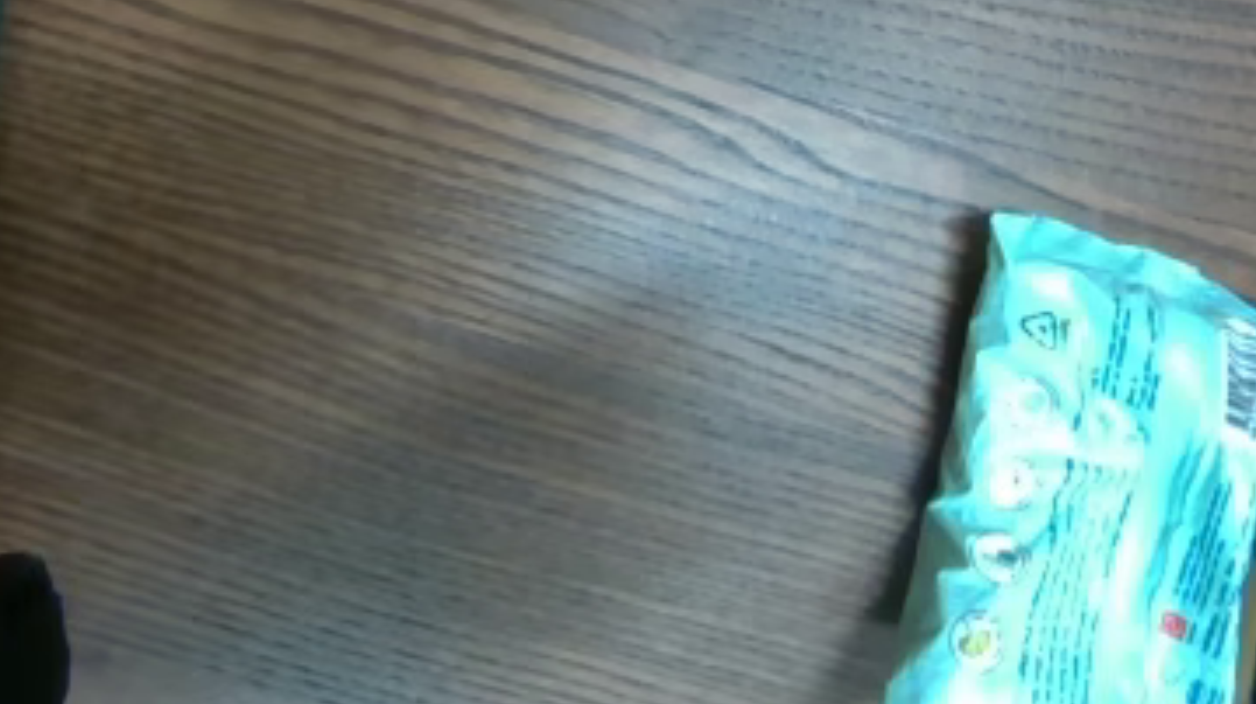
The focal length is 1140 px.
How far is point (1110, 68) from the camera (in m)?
0.275
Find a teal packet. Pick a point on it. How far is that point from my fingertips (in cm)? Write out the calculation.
Where the fingertips would meet: pixel (633, 625), depth ≈ 9.5 cm
Teal packet: pixel (1135, 380), depth ≈ 25.0 cm
Ahead = object depth - fingertip depth = 25.0 - 9.5 = 15.5 cm
Right of the fingertips ≈ 10.9 cm
Down from the fingertips ≈ 0.1 cm
Straight-line distance = sqrt(ahead^2 + right^2 + down^2) = sqrt(15.5^2 + 10.9^2 + 0.1^2) = 18.9 cm
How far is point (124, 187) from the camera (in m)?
0.254
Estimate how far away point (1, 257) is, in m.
0.252
